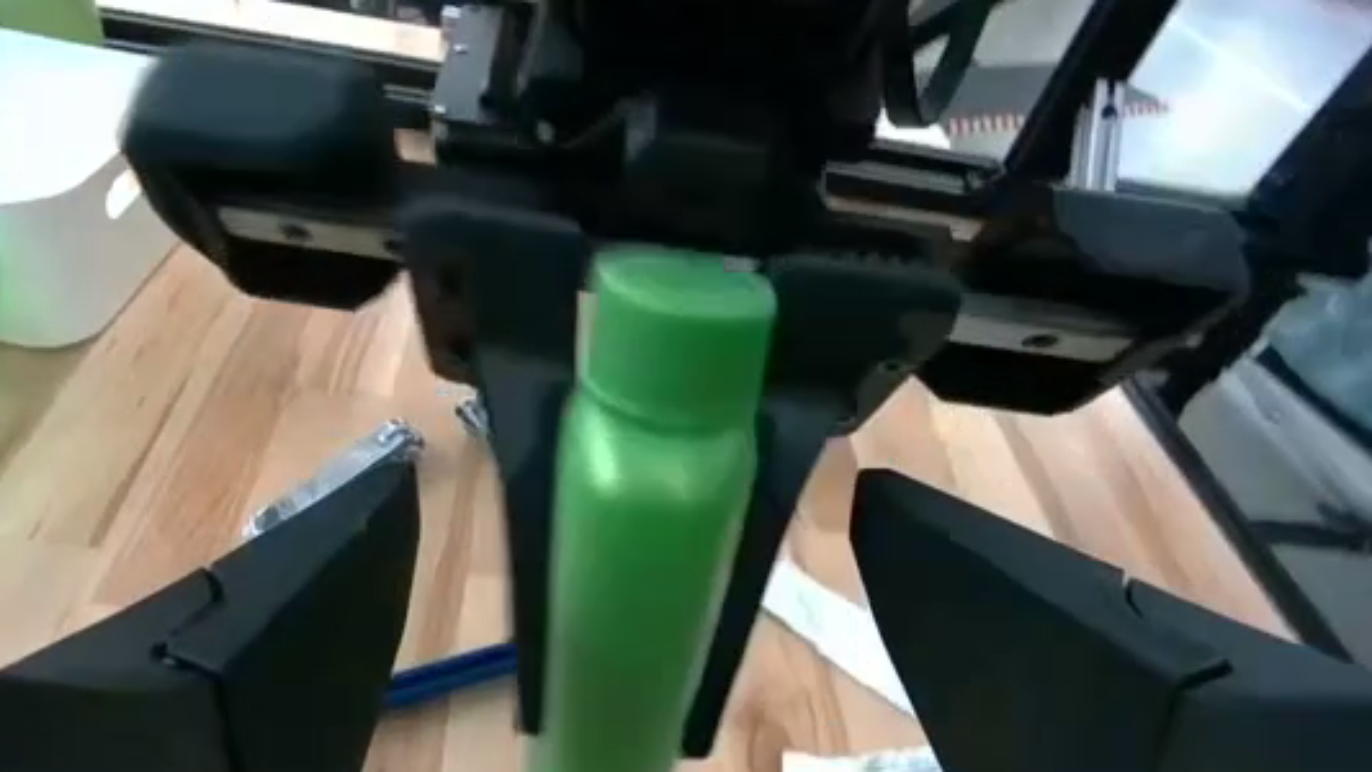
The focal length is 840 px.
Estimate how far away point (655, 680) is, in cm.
11.2
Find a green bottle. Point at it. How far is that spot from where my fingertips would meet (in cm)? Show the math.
Where the fingertips would meet: at (641, 517), depth ≈ 11.0 cm
Green bottle: at (652, 485), depth ≈ 9.9 cm
Forward = object depth - fingertip depth = 9.9 - 11.0 = -1.1 cm
Right of the fingertips ≈ 0.0 cm
Down from the fingertips ≈ -0.6 cm
Straight-line distance = √(forward² + right² + down²) = √((-1.1)² + 0.0² + (-0.6)²) = 1.3 cm
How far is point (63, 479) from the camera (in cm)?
31.6
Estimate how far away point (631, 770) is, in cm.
12.0
